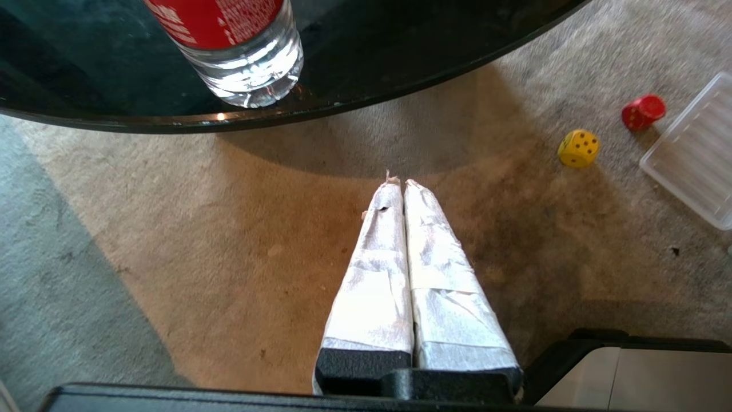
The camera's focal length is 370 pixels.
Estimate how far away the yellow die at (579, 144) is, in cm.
63.8
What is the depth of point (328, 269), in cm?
66.9
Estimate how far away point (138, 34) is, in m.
0.263
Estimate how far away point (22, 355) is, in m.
0.644
